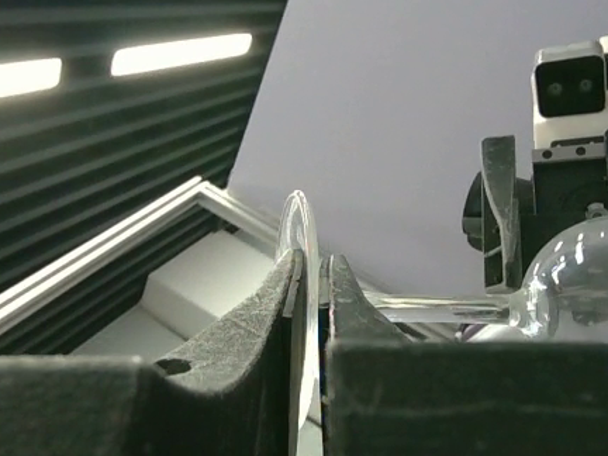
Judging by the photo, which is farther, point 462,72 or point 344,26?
point 344,26

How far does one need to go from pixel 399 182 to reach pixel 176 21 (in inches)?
87.61

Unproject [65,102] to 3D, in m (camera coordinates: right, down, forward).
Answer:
(-0.986, -0.525, 2.320)

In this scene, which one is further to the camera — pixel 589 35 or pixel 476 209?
pixel 589 35

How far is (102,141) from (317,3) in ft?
6.922

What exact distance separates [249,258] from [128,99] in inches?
62.71

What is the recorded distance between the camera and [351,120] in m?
0.861

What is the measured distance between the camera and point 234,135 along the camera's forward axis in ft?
13.080

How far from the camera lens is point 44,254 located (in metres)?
2.727

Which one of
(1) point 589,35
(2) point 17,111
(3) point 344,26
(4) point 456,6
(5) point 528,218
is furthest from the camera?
(2) point 17,111

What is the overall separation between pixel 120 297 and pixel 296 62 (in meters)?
3.082

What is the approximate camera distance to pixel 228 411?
3.8 cm

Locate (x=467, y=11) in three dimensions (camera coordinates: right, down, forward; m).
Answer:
(0.221, -0.291, 0.715)

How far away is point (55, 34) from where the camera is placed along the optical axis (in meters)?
2.088

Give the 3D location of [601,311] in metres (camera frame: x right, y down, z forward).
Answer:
(0.097, 0.027, 0.176)

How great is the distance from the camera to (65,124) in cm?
239.7

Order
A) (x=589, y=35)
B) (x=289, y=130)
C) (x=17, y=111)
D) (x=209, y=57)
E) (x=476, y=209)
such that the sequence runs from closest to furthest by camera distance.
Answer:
(x=476, y=209) → (x=589, y=35) → (x=289, y=130) → (x=17, y=111) → (x=209, y=57)

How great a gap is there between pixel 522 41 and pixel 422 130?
0.616ft

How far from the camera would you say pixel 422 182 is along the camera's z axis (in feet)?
2.787

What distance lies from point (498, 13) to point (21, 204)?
227.8 centimetres

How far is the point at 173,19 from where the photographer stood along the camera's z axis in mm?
2691

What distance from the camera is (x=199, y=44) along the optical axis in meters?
2.956

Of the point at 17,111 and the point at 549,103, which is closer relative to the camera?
the point at 549,103
